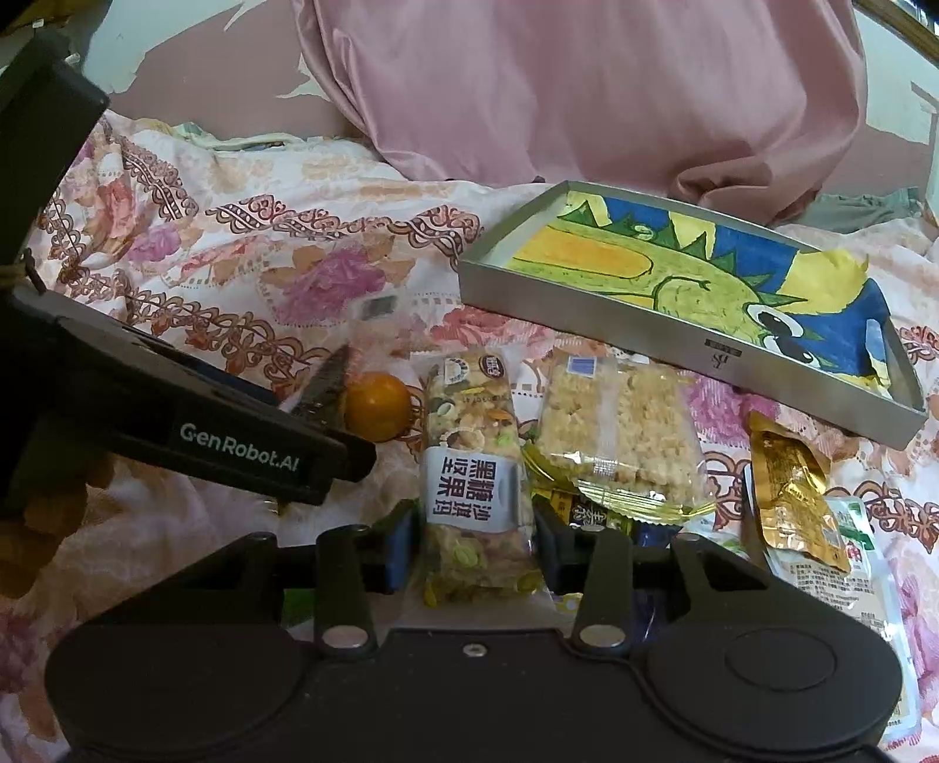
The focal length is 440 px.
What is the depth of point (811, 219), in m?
0.495
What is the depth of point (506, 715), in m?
0.042
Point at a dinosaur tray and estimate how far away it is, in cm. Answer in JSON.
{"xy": [699, 290], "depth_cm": 33.3}
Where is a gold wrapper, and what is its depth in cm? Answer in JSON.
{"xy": [790, 472], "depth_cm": 19.0}
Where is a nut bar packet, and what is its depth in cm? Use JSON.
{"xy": [477, 499], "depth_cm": 13.0}
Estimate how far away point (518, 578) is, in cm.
11.6
